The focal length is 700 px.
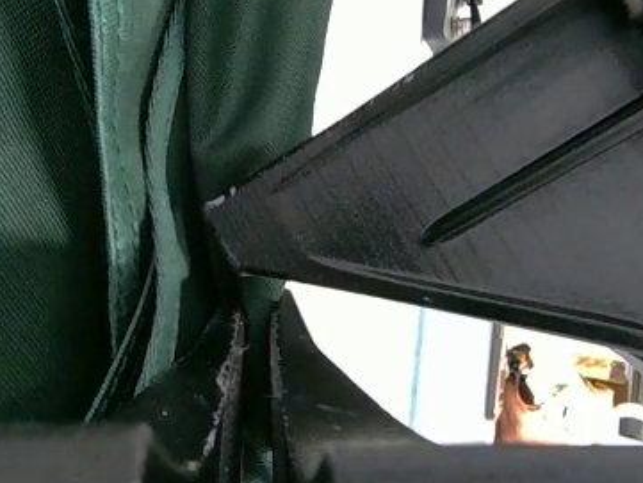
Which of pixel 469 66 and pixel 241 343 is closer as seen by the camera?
pixel 469 66

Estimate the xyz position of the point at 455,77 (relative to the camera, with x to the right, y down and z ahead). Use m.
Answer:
(0.019, -0.023, 0.101)

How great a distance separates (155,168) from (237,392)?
38mm

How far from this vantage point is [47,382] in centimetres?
10.1

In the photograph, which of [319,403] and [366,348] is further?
[366,348]

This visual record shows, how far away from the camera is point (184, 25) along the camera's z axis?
0.409 ft

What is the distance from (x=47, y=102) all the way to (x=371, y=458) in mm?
78

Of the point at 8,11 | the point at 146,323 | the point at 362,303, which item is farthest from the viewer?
the point at 362,303

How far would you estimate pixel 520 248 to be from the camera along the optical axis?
0.11 m

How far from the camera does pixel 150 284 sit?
113mm

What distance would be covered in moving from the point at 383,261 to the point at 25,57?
0.194 ft

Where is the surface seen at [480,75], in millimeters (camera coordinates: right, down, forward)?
(22, -24, 101)

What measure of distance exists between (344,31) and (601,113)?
123 mm

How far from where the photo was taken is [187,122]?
12.6cm

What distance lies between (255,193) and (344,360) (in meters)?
0.14

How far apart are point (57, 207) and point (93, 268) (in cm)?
1.2

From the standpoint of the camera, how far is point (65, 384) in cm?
10.4

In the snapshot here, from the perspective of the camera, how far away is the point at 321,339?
0.22 m

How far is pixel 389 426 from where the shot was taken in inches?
3.25

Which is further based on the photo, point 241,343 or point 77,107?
point 241,343

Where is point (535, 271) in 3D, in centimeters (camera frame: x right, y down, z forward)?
(3.1, 0.4, 10.6)

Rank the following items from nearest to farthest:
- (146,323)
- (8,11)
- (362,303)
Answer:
1. (8,11)
2. (146,323)
3. (362,303)

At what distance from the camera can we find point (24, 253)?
9.4 cm
